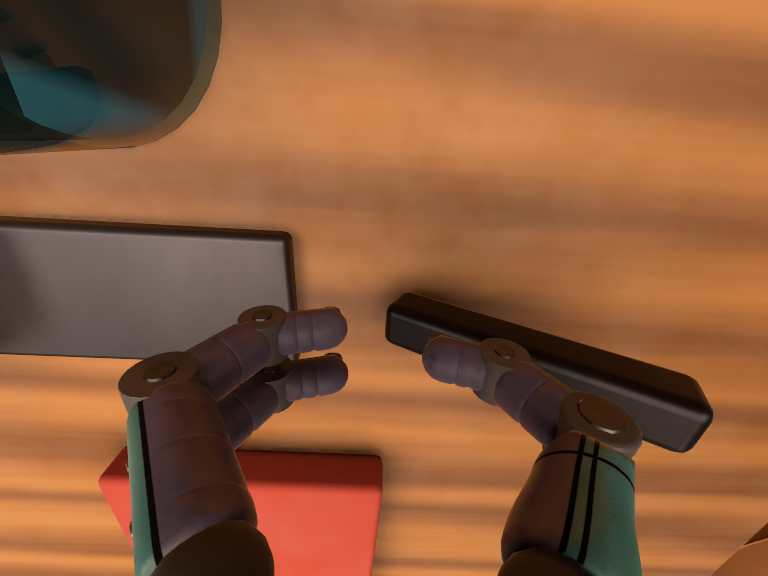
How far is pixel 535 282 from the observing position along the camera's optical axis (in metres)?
0.13

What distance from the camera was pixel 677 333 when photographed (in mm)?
141

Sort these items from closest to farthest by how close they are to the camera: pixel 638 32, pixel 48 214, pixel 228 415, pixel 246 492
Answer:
pixel 246 492
pixel 228 415
pixel 638 32
pixel 48 214

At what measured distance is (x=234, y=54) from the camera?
9.4cm

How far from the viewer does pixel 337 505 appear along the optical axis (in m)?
0.16

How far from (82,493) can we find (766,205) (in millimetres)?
367

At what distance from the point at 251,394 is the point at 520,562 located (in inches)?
2.26

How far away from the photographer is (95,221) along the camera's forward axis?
0.11m

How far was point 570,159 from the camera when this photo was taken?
0.11 meters

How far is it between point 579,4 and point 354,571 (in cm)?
28.4

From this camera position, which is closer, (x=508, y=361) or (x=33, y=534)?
(x=508, y=361)

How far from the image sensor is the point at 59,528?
0.673ft

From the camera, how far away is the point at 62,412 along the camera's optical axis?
0.520 feet

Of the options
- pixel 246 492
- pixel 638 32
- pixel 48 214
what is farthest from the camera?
pixel 48 214

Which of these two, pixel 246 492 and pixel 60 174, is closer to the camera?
pixel 246 492

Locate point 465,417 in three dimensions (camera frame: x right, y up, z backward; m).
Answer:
(0.043, -0.068, -0.163)

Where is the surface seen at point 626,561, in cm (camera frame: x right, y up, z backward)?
(3.0, -3.4, -3.8)

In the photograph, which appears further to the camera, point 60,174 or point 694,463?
point 694,463

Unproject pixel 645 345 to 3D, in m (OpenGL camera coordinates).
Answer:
(0.121, -0.027, -0.144)

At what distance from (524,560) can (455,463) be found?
0.516 ft

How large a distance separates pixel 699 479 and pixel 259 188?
0.29 metres

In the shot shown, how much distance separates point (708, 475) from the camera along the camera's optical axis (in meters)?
0.19

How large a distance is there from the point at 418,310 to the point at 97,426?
0.18m
